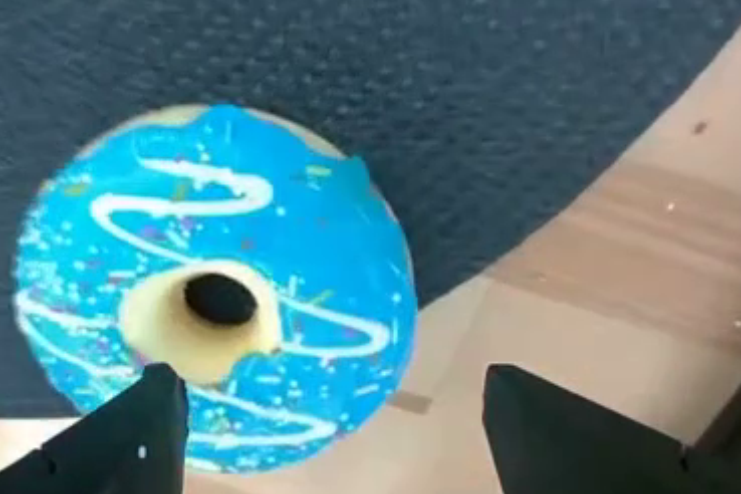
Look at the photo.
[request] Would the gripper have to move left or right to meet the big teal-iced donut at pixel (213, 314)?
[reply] left
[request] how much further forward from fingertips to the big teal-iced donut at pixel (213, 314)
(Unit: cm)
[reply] 3.1
